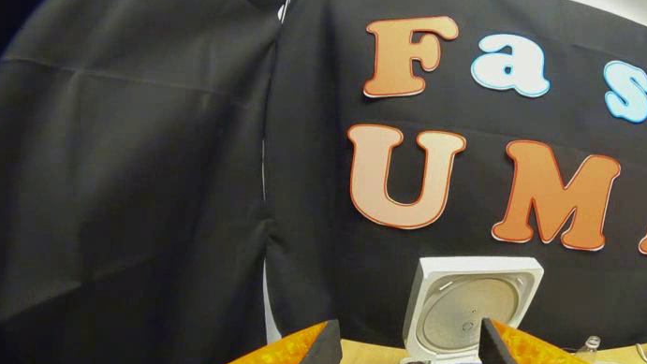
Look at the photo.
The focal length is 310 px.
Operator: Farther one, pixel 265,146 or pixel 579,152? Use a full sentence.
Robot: As for pixel 265,146 and pixel 579,152, the farther away is pixel 265,146.
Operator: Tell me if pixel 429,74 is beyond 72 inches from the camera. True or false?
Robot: False
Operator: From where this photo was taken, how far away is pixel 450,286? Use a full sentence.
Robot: The distance between the lens and pixel 450,286 is 16.1 inches.
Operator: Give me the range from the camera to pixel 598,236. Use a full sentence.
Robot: Pixel 598,236 lies at roughly 22.3 inches from the camera.
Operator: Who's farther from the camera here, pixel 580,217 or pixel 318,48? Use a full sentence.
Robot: Comparing how far pixel 580,217 and pixel 318,48 are from the camera, the farther is pixel 318,48.
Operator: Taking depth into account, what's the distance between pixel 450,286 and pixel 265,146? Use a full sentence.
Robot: The straight-line distance between pixel 450,286 and pixel 265,146 is 30.3 inches.
